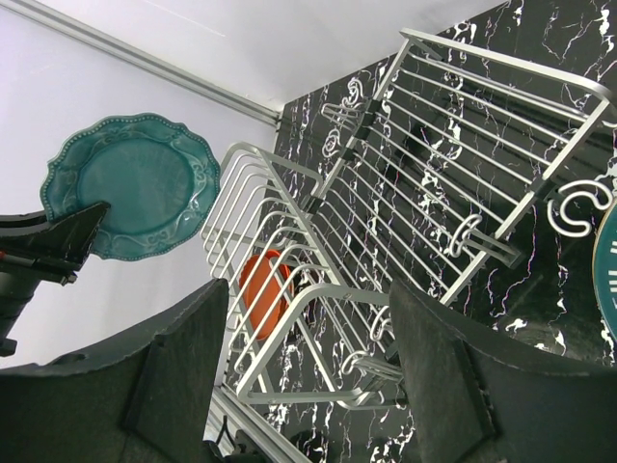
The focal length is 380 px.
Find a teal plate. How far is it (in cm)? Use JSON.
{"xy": [140, 163], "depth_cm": 46.6}
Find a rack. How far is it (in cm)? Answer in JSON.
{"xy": [453, 151], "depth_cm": 51.3}
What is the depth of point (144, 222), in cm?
50.9
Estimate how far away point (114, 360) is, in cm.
6.9
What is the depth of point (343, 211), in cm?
67.8
